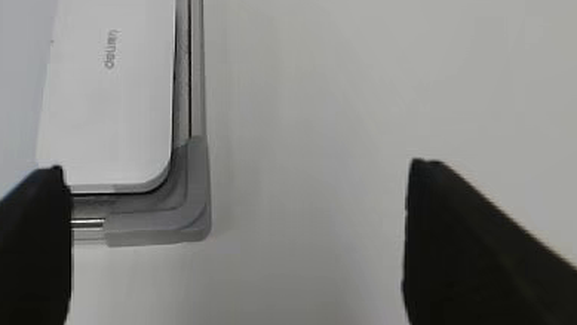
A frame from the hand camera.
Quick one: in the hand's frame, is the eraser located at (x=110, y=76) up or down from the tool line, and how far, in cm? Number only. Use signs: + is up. -8.0
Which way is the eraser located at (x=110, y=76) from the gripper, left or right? left
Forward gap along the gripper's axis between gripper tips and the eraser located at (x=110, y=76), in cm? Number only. 22.0
